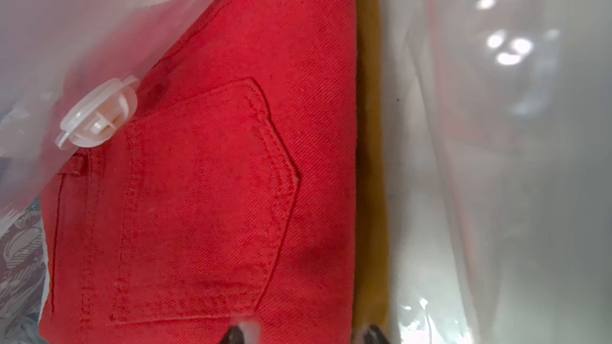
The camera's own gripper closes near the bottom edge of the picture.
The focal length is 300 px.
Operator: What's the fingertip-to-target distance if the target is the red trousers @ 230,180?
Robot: Approximately 8.2 cm.
